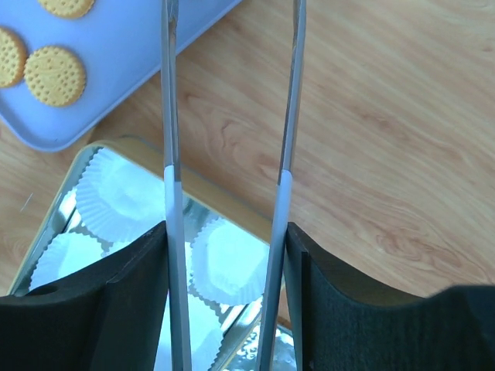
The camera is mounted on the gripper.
- Select whichever is farther from the gripper's fingertips, the cookie at (54,73) or the white paper cup at (229,253).
(A) the cookie
(B) the white paper cup
- (A) the cookie
- Which side of the image would the lilac tray at (110,38) move toward on its way to the white paper cup at (229,253), the left or the right?
(A) left
(B) right
- (B) right
- Does the gripper undershoot the lilac tray at (110,38) with its fingertips when it advances 30 centimeters in its pointing direction?
(A) No
(B) Yes
- (A) No
- Does the white paper cup at (229,253) need to move down or up in the image so that it reaches the lilac tray at (110,38)?
(A) down
(B) up
- (B) up
